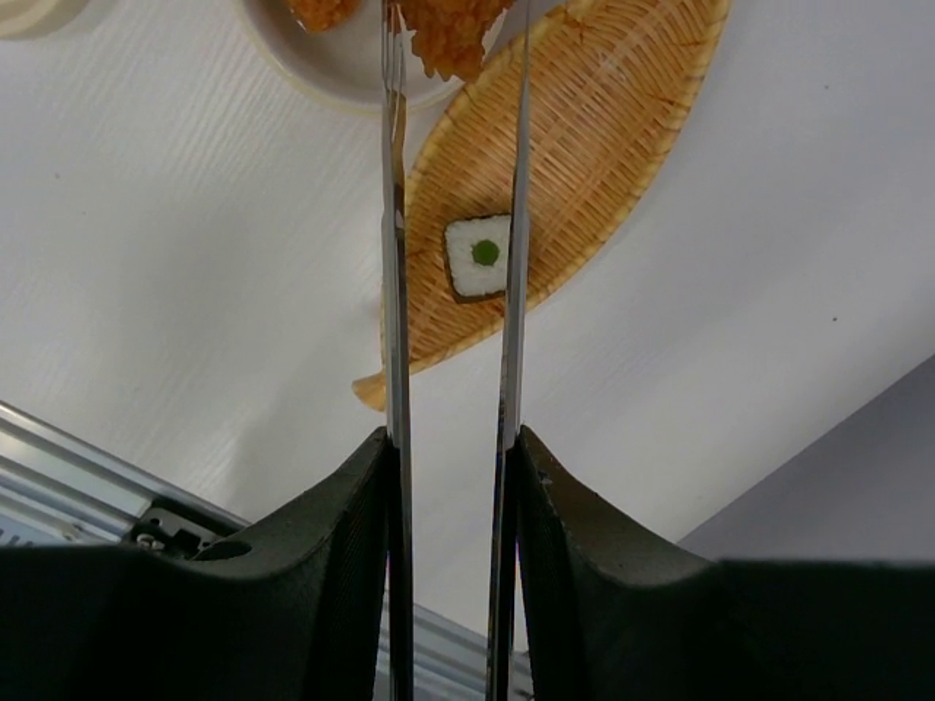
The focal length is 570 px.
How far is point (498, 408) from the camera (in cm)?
38.7
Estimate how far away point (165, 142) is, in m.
0.290
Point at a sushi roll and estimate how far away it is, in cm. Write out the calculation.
Pixel: (475, 241)
Opposite edges: (476, 220), (483, 298)
Apparent size = sqrt((483 - 476)**2 + (298 - 220)**2) = 78 px
True size ~ 4.1 cm
Distance = focal length * true size / apparent size = 570 * 4.1 / 78 = 30.0 cm
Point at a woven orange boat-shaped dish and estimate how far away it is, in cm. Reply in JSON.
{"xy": [618, 66], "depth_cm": 28.3}
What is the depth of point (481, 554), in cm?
46.5
